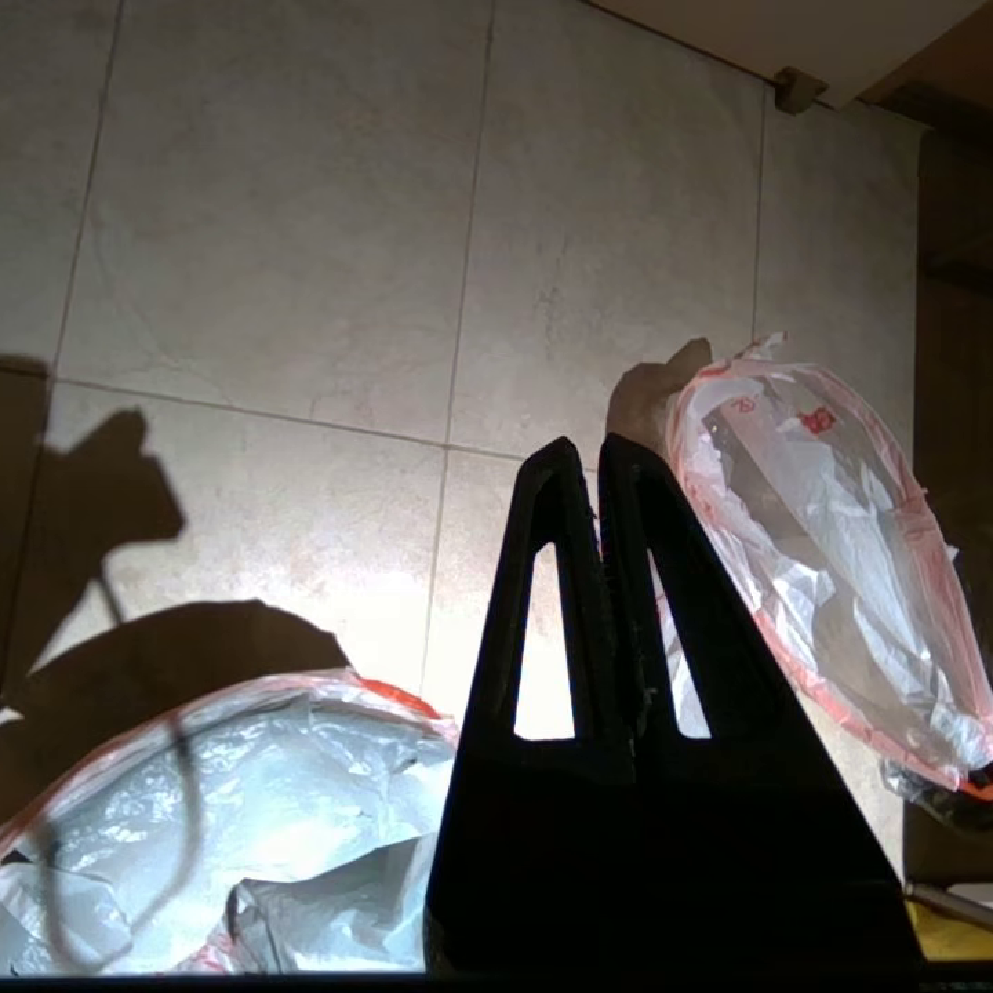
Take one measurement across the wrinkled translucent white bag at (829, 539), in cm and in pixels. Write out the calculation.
Real size ≈ 36.1 cm
Edge pixels: (730, 359), (969, 792)
Size in pixels = sqrt((969 - 730)^2 + (792 - 359)^2) = 495 px
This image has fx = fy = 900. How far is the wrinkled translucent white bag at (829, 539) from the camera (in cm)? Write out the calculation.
Distance from the camera = focal length * real size / size in pixels = 900 * 36.1 / 495 = 65.6 cm
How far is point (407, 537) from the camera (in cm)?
75.4
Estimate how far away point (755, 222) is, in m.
0.946
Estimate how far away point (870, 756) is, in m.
0.903
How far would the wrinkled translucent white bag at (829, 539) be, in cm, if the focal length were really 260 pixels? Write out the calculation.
Distance from the camera = focal length * real size / size in pixels = 260 * 36.1 / 495 = 19.0 cm
